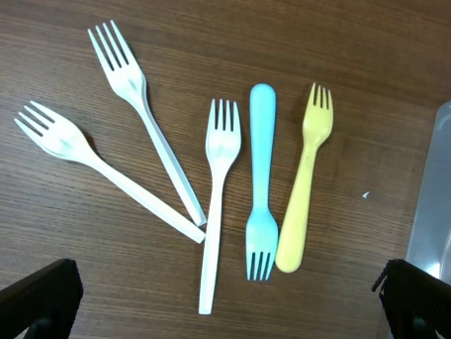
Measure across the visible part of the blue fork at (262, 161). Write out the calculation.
Physical size: about 15.6 cm
Edges: (262, 84), (262, 280)
Apparent size = 280 - 84 = 196 px
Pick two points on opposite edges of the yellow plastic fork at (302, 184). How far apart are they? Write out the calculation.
Physical size: about 15.7 cm
Edges: (283, 270), (325, 89)
Apparent size = sqrt((325 - 283)^2 + (270 - 89)^2) = 186 px
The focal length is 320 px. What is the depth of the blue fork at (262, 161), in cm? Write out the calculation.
Depth = focal length * physical size / apparent size = 320 * 15.6 / 196 = 25.5 cm
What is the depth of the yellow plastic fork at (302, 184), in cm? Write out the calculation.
Depth = focal length * physical size / apparent size = 320 * 15.7 / 186 = 27.0 cm
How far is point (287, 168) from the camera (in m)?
0.269
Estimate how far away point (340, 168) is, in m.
0.276
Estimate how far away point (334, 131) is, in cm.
28.0
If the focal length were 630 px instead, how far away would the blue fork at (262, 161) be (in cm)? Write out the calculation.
Depth = focal length * physical size / apparent size = 630 * 15.6 / 196 = 50.1 cm
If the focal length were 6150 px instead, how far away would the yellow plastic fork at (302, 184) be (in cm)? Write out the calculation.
Depth = focal length * physical size / apparent size = 6150 * 15.7 / 186 = 519.1 cm
